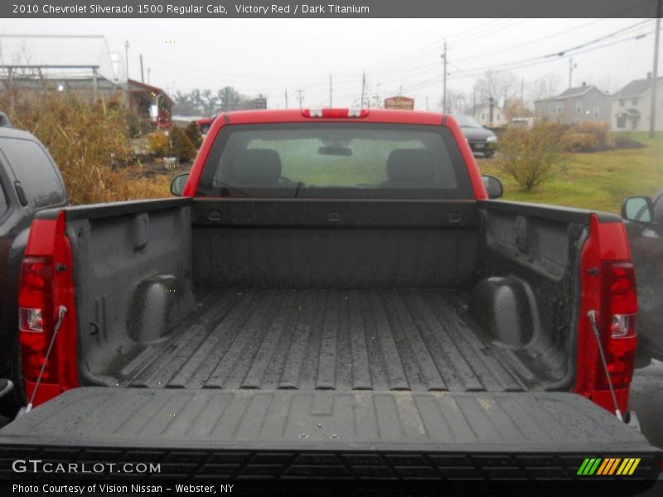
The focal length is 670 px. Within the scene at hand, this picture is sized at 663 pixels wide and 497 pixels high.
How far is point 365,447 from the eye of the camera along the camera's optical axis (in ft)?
6.64

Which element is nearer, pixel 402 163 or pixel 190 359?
pixel 190 359

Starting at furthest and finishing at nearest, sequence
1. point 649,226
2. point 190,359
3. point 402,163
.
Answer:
point 649,226
point 402,163
point 190,359

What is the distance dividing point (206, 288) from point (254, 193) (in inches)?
27.6

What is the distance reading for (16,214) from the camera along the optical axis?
16.0 feet

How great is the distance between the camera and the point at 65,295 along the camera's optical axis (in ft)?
8.59

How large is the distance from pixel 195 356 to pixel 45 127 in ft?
31.4

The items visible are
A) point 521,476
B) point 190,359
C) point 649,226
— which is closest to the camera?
point 521,476

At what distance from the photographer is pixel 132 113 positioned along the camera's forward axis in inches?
576

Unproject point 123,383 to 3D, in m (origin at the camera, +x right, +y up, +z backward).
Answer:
(-0.85, -0.55, -2.75)

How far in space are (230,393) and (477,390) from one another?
38.2 inches

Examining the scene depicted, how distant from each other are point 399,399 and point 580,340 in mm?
796

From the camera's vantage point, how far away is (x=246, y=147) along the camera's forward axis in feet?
14.9

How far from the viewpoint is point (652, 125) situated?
32.8m

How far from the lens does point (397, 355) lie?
3.14 meters

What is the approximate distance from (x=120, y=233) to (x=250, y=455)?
1.53 m

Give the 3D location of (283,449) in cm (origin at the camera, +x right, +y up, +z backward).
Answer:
(-14, -60, -201)

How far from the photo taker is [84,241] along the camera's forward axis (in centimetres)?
275

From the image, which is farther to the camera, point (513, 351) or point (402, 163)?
point (402, 163)

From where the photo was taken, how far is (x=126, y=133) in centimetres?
1314

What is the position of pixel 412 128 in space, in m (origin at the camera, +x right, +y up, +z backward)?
(0.54, 0.80, -4.50)

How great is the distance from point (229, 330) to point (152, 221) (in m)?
0.71

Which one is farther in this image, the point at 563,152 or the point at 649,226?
the point at 563,152
